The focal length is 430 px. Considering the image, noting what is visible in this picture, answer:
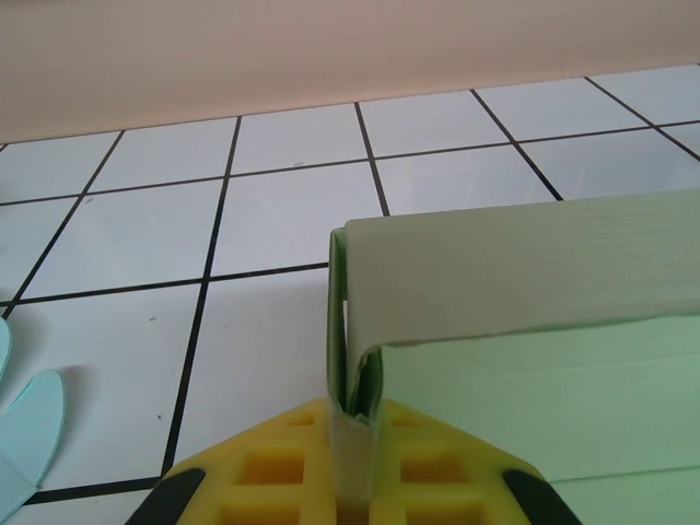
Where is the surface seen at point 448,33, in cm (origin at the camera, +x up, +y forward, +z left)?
(20.1, 37.3, -8.8)

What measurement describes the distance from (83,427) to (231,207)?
0.476 ft

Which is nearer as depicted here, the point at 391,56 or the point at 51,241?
the point at 51,241

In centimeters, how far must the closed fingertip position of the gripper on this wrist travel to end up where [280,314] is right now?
11.3

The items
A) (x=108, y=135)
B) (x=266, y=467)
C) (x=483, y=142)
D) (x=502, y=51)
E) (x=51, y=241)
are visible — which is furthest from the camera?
(x=502, y=51)

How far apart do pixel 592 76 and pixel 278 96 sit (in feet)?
0.95

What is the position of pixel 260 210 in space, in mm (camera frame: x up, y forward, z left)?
(33, 262, 53)

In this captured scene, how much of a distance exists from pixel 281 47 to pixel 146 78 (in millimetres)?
122

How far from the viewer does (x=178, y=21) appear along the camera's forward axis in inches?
13.79

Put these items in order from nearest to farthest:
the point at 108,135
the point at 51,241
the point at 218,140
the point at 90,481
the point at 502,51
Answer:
the point at 90,481, the point at 51,241, the point at 218,140, the point at 108,135, the point at 502,51

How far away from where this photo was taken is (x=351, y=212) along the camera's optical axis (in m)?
0.25

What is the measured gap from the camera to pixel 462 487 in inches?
2.34

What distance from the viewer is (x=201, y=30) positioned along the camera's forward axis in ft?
1.17

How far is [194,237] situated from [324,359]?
11.7cm

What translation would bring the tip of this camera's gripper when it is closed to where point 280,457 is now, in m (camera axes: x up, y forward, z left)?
(0.003, -0.023, 0.012)

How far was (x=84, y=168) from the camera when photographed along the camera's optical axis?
0.32 m

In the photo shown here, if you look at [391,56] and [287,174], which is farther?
[391,56]

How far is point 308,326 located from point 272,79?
276mm

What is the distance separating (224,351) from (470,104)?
27.8cm

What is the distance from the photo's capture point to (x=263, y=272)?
22.2 cm

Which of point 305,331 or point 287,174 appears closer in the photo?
point 305,331

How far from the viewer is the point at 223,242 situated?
0.797 feet

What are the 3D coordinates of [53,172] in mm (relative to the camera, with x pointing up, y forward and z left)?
(69, 321, 221)

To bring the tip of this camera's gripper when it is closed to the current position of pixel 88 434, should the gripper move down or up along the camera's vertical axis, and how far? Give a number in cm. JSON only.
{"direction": "down", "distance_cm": 3.1}

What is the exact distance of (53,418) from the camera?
0.16 metres

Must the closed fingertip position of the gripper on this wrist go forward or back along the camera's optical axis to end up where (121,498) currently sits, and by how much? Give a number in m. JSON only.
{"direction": "forward", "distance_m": 0.052}

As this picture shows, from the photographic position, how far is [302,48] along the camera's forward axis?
371mm
